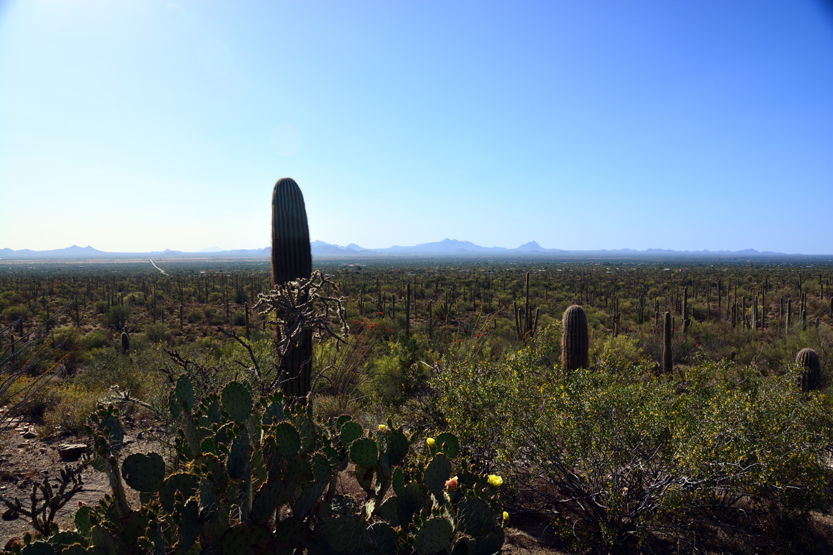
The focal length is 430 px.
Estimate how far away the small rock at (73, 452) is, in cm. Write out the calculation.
Edge pixels: (57, 451), (86, 451)
Real size ≈ 38.9 cm
Size in the image = 86 - 57 = 29 px
Depth = focal length × real size / size in the image = 430 × 38.9 / 29 = 576.8 cm
